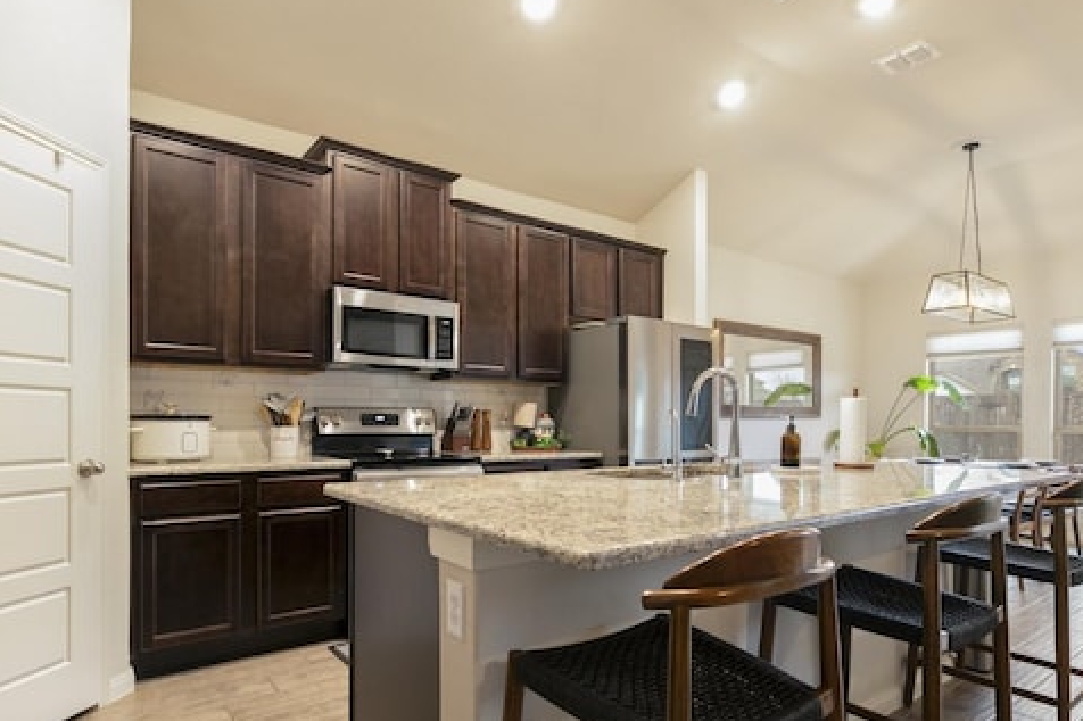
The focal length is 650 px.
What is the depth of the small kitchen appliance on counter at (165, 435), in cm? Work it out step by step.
Edge pixels: (130, 438), (211, 438)
True size ≈ 37.0 cm
Size in the image = 211 - 130 = 81 px
Depth = focal length * true size / size in the image = 650 * 37.0 / 81 = 296.9 cm
